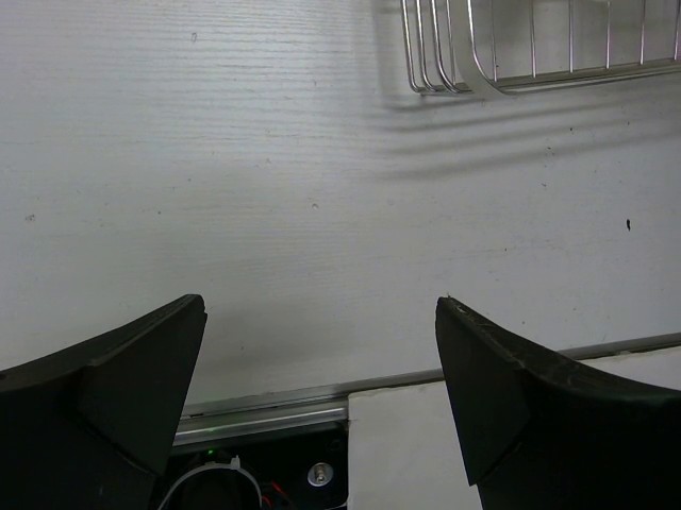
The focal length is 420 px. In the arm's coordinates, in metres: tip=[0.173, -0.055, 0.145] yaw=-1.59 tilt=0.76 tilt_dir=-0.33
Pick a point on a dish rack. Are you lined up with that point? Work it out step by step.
Dish rack: pixel (485, 48)
Going straight down, the gripper lands at: (270, 251)
Error right in the image ≈ 0.152 m
Error up in the image ≈ 0.138 m
Image right, in the arm's axes = (cos(yaw), sin(yaw)) = (cos(-1.59), sin(-1.59)) = (-0.019, -1.000)
Image up, in the arm's axes = (-sin(yaw), cos(yaw)) = (1.000, -0.019)
Move = error right × image right + error up × image up = 0.152 × (-0.019, -1.000) + 0.138 × (1.000, -0.019) = (0.135, -0.155) m
Target = tip + move = (0.173, -0.055) + (0.135, -0.155) = (0.308, -0.210) m
Distance to move = √(0.135² + (-0.155)²) = 0.206 m
Lined up (within 0.02 m)? 0.206 ≥ 0.02, so no
